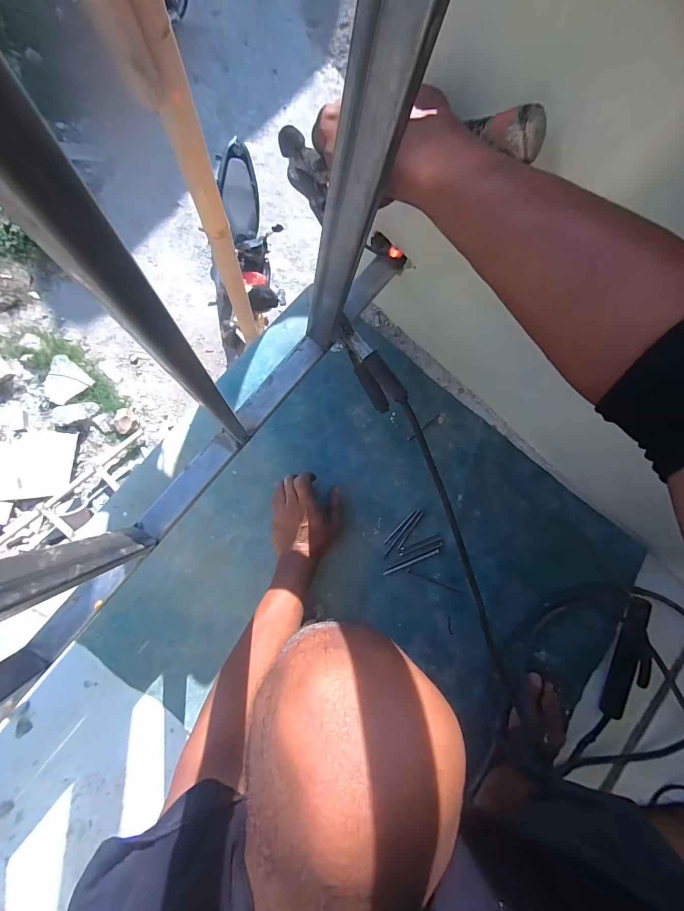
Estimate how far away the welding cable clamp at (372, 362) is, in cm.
47.4
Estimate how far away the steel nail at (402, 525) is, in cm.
58.3
